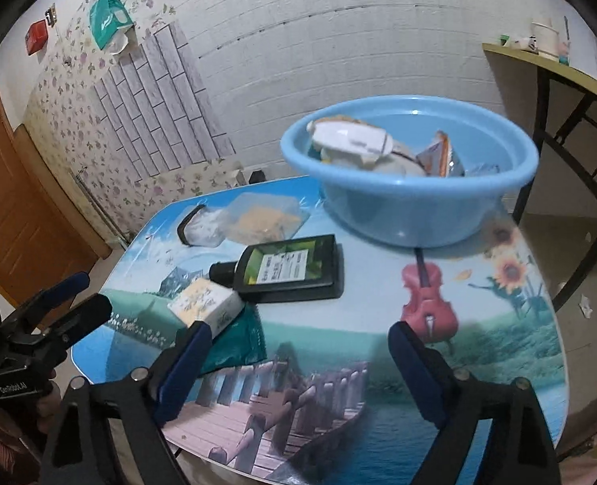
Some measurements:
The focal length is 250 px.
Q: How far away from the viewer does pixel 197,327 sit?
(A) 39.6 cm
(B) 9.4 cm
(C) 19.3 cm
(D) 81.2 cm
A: B
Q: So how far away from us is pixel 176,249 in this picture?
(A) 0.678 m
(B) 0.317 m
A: B
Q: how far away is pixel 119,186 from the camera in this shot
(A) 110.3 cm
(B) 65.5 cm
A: A
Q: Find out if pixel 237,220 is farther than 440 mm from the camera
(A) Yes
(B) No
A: B
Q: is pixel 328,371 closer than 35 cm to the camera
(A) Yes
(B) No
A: A
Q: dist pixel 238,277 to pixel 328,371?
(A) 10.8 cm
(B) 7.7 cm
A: A
